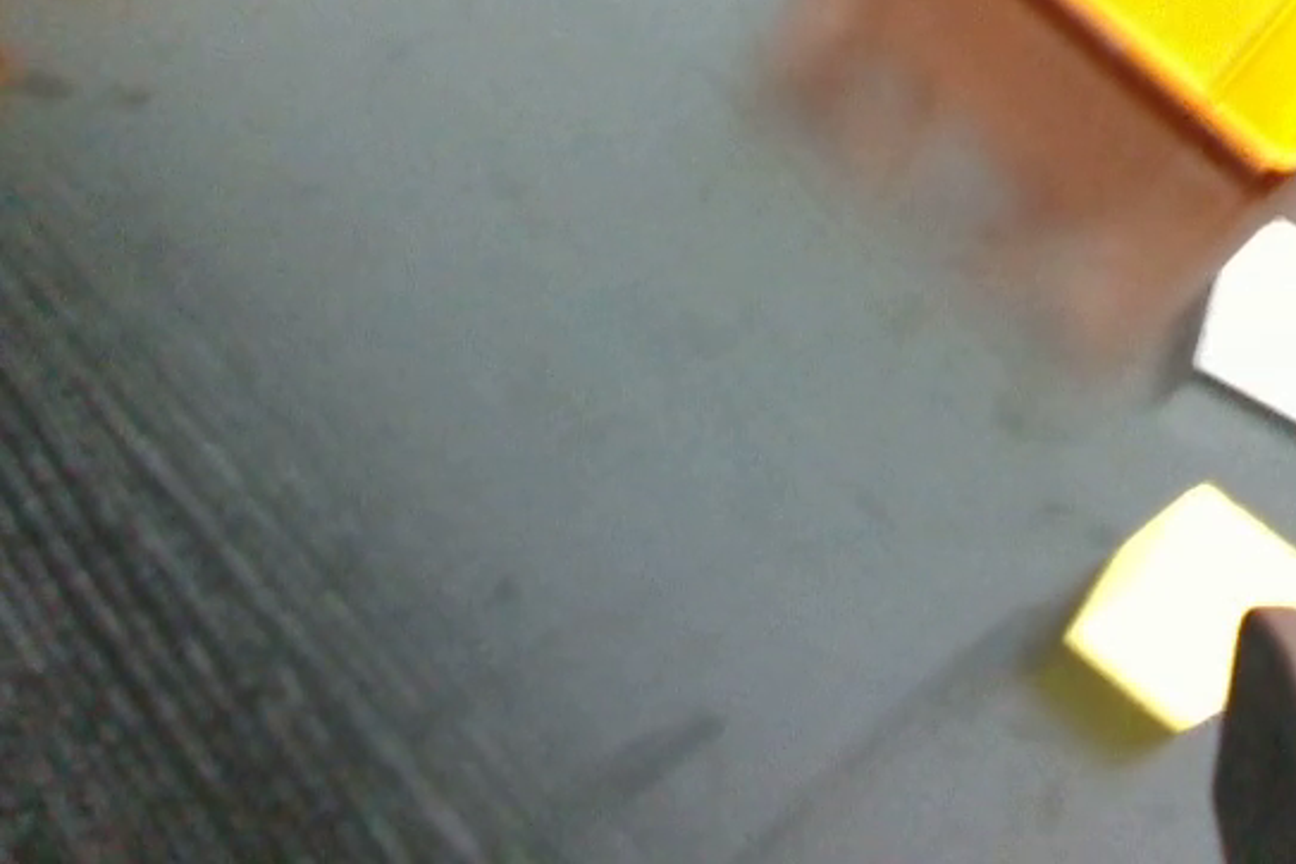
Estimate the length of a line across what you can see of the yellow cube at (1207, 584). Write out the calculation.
True span ~ 5.3 cm
Endpoints: (1117, 688), (1262, 523)
Apparent span = sqrt((1262 - 1117)**2 + (688 - 523)**2) = 220 px
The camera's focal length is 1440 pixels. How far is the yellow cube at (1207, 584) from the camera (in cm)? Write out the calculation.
Depth = focal length * true span / apparent span = 1440 * 5.3 / 220 = 34.7 cm
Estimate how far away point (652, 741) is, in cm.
31.0
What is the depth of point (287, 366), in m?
0.332
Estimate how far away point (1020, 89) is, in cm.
47.1
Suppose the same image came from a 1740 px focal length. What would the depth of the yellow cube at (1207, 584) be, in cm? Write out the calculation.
Depth = focal length * true span / apparent span = 1740 * 5.3 / 220 = 41.9 cm
